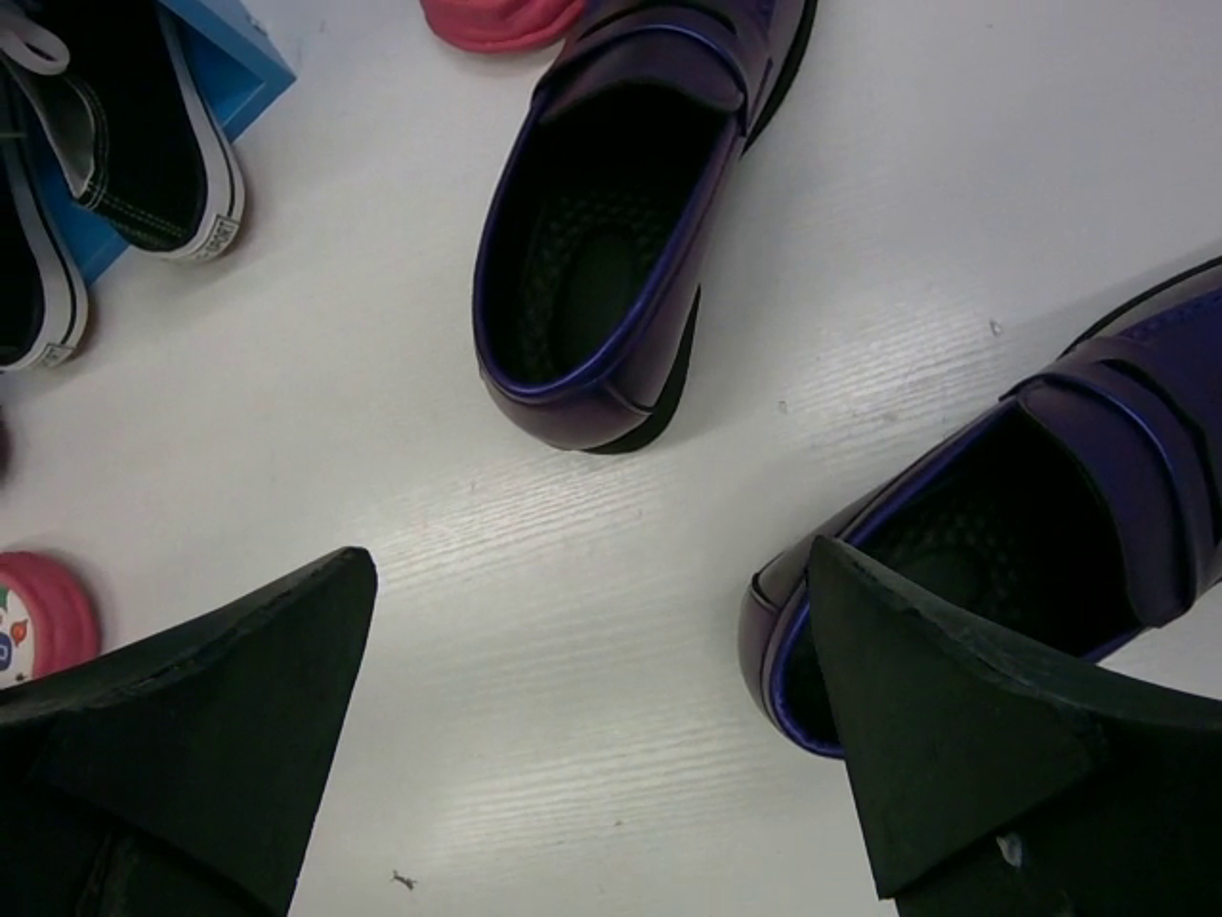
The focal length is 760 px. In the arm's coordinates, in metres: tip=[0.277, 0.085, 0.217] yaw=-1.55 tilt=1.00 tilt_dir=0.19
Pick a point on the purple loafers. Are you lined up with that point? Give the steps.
Purple loafers: pixel (611, 251)
Spot straight below the gripper: (717, 548)
Gap right in the picture ≈ -0.035 m
Gap up in the picture ≈ 0.124 m
Picture right, in the arm's axes = (cos(yaw), sin(yaw)) = (cos(-1.55), sin(-1.55)) = (0.021, -1.000)
Picture up, in the arm's axes = (-sin(yaw), cos(yaw)) = (1.000, 0.021)
Move = gap right × picture right + gap up × picture up = -0.035 × (0.021, -1.000) + 0.124 × (1.000, 0.021) = (0.123, 0.038) m
Goal = tip + move = (0.277, 0.085) + (0.123, 0.038) = (0.400, 0.123) m
Length of the move = √(0.123² + 0.038²) = 0.129 m
Lined up (within 0.02 m)? 0.129 ≥ 0.02, so no
